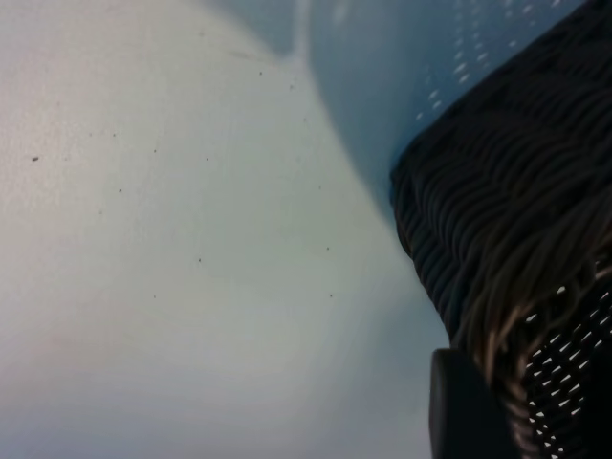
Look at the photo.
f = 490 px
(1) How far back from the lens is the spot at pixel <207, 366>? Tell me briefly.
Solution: Maybe 20.4 cm.
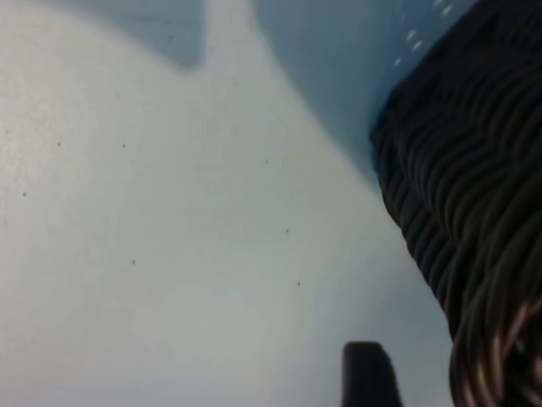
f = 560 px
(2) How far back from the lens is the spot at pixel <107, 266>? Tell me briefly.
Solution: Maybe 16.4 cm.
